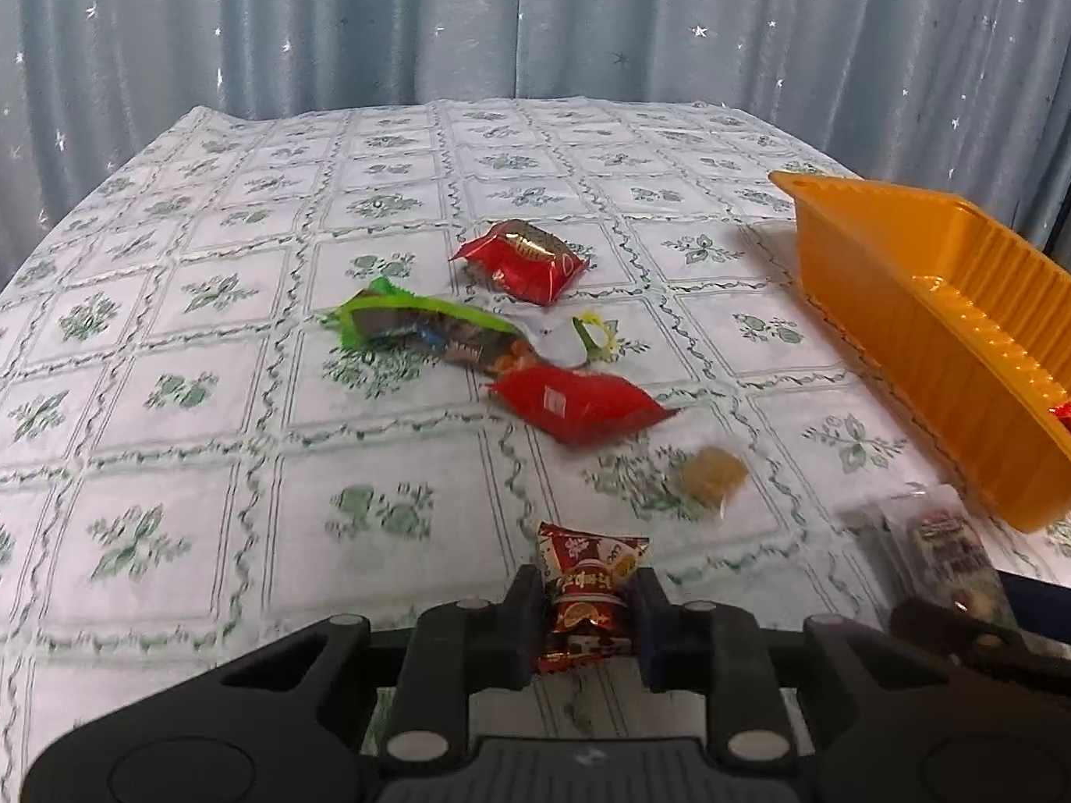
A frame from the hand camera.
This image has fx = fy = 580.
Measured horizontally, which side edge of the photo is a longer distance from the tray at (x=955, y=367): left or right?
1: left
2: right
1
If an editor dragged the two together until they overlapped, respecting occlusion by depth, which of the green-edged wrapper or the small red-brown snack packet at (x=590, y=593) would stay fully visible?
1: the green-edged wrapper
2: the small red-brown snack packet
2
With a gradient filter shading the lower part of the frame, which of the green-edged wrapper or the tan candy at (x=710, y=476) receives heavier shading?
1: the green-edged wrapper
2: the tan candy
2
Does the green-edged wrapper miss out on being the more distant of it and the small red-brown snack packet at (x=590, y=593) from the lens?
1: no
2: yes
1
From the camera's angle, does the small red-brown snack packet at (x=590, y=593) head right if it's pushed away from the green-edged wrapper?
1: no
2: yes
2
